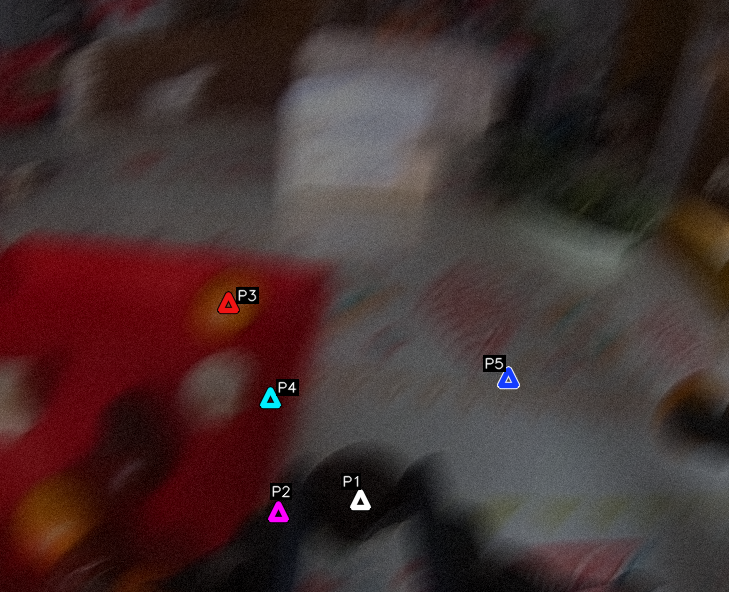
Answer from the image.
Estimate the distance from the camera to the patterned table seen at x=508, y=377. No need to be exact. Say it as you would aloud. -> Two hundred forty-nine millimetres
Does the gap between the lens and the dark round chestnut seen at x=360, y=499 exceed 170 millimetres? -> No
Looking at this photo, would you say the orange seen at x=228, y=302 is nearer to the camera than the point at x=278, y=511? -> No
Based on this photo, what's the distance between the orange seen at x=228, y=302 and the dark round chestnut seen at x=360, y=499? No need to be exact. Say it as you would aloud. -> One hundred fifty-one millimetres
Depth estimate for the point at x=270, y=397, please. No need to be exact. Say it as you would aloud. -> Two hundred fourteen millimetres
